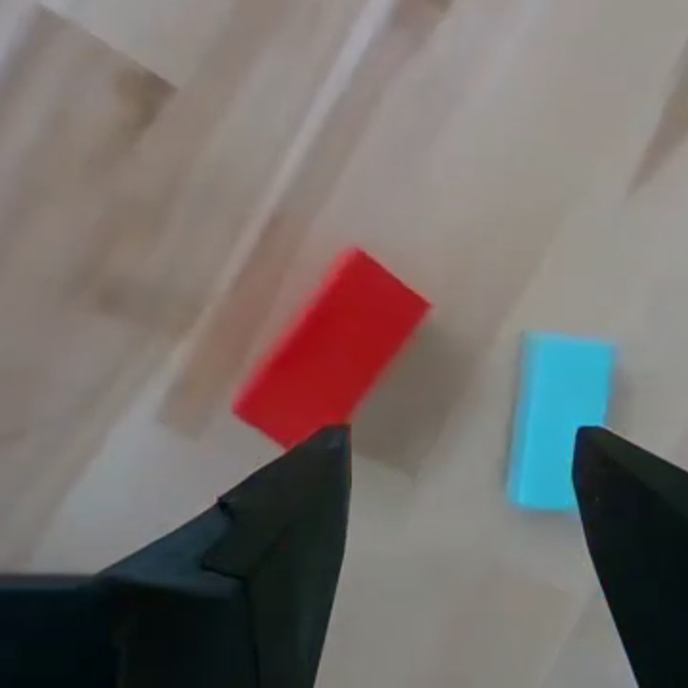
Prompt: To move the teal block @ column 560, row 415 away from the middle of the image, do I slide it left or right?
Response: right

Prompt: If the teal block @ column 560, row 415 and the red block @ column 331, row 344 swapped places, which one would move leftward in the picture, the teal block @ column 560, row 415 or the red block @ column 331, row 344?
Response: the teal block

